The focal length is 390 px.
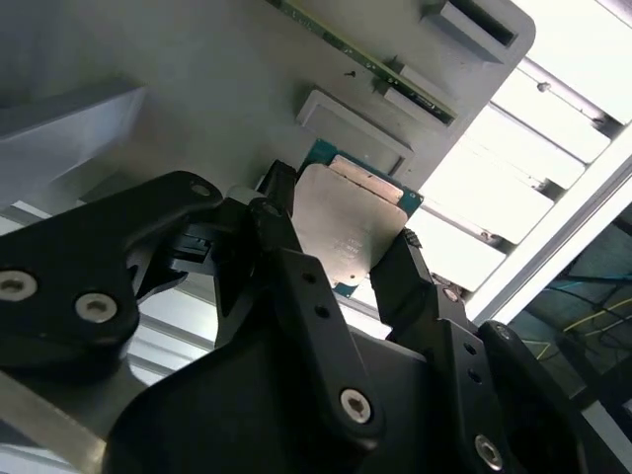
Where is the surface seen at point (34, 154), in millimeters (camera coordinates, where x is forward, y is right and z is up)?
(121, -88, 25)

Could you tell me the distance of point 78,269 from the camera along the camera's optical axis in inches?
2.71

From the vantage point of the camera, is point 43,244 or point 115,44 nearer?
point 43,244

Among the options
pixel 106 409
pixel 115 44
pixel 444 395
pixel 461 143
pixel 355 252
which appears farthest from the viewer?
pixel 461 143

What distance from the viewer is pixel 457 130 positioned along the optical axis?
0.630ft

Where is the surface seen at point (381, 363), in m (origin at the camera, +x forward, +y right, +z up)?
(0.086, 0.015, -0.028)

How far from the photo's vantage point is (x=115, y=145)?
0.640ft

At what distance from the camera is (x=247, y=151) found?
197mm

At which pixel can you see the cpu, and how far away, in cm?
(351, 213), 14.3 cm

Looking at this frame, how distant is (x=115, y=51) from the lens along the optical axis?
0.18 m

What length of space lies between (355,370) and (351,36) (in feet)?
0.50

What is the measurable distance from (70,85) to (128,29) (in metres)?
0.04

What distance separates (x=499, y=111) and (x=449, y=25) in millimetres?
60

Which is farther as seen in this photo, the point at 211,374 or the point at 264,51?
the point at 264,51

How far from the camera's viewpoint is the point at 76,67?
180mm

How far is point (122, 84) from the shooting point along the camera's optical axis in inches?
6.99

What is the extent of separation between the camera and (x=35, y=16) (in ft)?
0.56

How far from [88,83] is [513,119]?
20.9 cm
